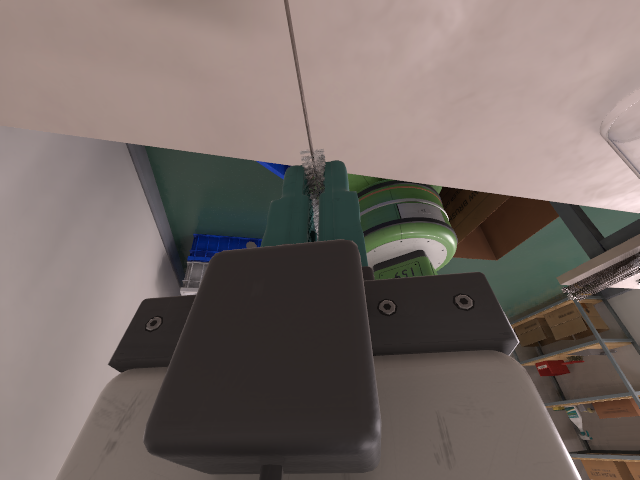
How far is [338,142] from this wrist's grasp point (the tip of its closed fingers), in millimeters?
173

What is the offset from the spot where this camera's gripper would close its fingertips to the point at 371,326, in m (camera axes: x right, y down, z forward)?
(0.013, 0.050, -0.090)

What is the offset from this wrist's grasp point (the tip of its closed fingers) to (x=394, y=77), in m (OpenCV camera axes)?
(0.068, -0.117, 0.101)

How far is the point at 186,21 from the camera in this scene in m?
0.212

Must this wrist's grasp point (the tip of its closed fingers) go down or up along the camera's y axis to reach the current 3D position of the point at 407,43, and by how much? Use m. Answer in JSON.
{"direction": "up", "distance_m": 0.133}

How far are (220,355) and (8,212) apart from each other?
2.518ft

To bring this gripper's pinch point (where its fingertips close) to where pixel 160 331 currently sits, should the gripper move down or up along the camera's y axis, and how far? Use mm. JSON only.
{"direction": "down", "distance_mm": 54}

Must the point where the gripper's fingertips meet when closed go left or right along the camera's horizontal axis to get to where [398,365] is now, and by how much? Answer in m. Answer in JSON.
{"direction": "right", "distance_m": 0.017}

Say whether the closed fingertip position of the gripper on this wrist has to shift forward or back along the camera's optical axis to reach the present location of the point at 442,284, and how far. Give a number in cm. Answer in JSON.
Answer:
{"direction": "back", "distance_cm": 8.4}

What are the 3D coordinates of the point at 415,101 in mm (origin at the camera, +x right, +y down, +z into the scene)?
(93, -135, 276)

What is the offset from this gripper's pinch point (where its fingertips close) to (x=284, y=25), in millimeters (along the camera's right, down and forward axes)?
(-27, -136, 63)

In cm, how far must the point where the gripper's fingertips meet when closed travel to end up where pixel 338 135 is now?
16.9

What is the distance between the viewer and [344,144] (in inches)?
12.27

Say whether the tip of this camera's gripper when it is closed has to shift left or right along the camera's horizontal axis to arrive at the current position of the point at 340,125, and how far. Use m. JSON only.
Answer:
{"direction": "right", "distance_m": 0.022}

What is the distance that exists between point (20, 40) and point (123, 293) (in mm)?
1046

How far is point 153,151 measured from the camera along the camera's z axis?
113.2 centimetres

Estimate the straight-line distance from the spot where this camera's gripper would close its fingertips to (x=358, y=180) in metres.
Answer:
0.858

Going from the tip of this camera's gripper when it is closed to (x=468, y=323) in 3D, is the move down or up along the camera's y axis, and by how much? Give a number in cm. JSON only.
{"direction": "down", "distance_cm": 4.9}

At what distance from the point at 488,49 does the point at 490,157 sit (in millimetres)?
133

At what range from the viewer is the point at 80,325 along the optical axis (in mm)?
802
